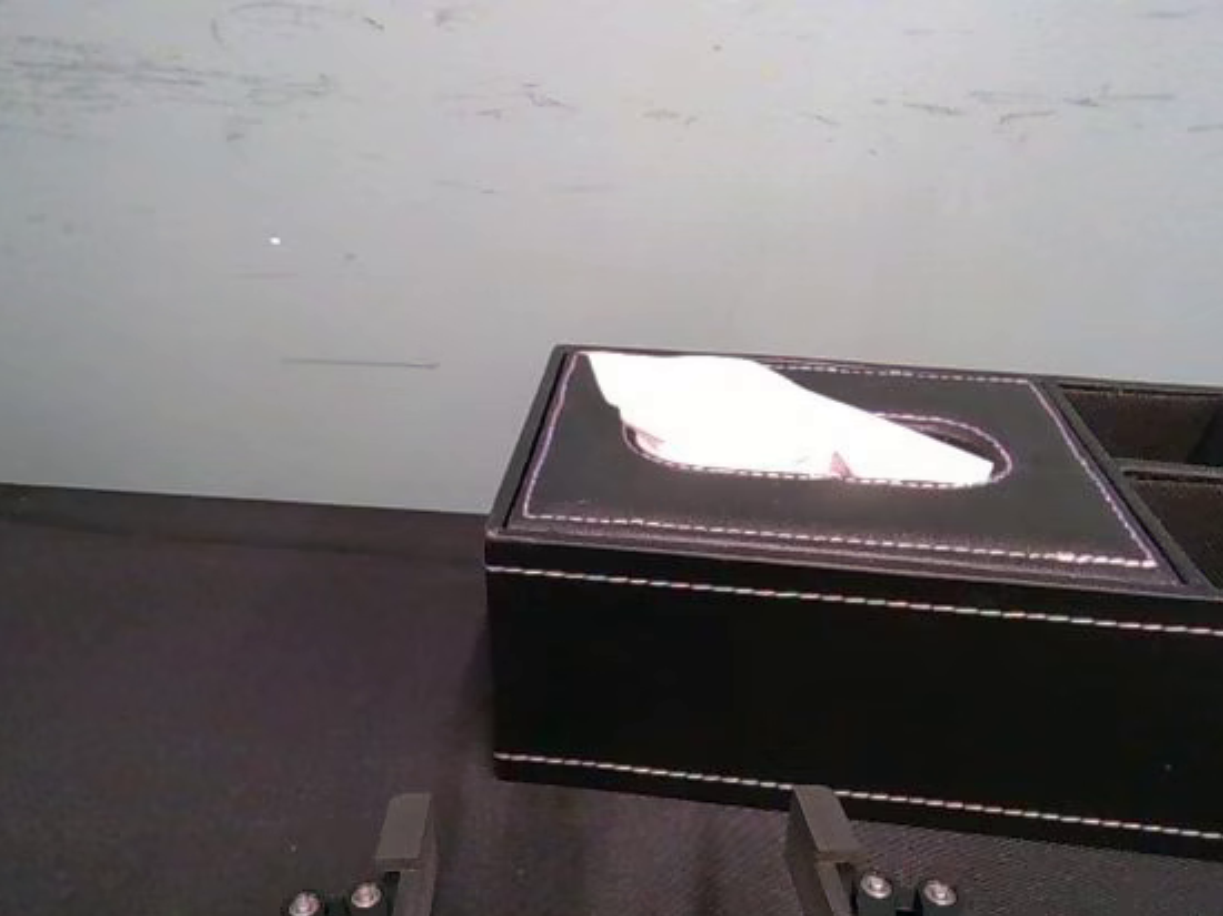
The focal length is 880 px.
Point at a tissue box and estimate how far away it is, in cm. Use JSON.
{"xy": [1019, 654], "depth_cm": 22.1}
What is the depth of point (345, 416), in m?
0.68
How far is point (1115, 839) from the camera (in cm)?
25.6
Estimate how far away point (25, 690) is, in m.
0.31
